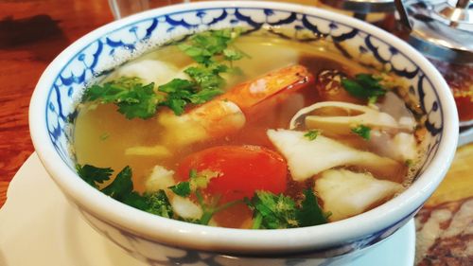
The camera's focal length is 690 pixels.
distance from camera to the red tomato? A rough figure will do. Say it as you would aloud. Twenty-two centimetres
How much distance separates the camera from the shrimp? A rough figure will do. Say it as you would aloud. Twenty-six centimetres
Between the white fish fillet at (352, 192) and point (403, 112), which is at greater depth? Point (403, 112)
